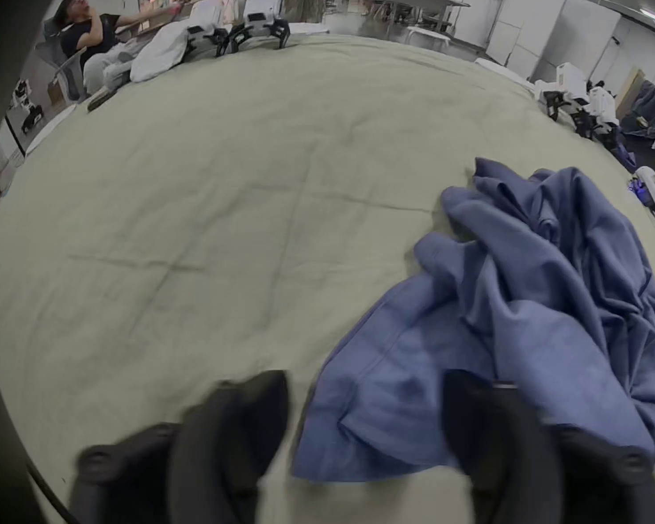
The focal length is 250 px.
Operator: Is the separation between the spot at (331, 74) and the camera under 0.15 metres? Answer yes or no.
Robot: No
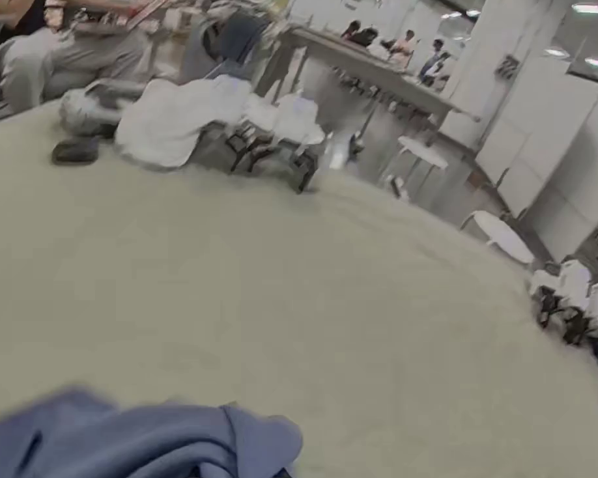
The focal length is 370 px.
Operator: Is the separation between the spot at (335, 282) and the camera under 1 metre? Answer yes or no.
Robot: Yes
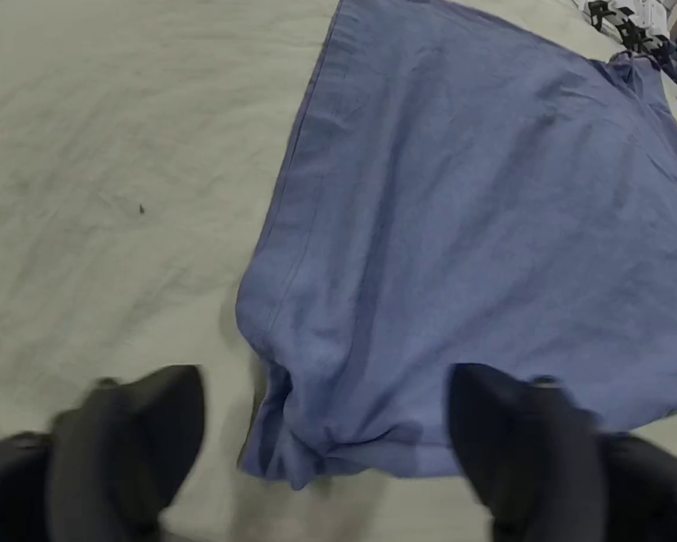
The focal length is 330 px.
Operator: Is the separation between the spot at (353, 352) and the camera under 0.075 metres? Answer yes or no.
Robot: No
